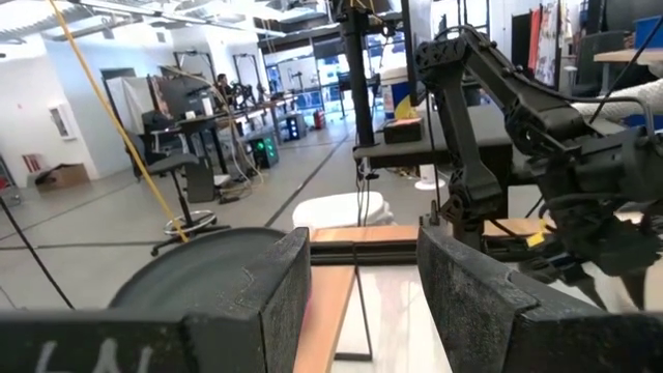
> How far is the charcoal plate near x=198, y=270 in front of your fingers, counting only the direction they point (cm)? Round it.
22 centimeters.
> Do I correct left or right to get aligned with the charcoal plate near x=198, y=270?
Left.
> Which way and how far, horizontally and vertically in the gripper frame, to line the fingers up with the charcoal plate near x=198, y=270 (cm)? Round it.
16 centimeters to the left / 16 centimeters down.
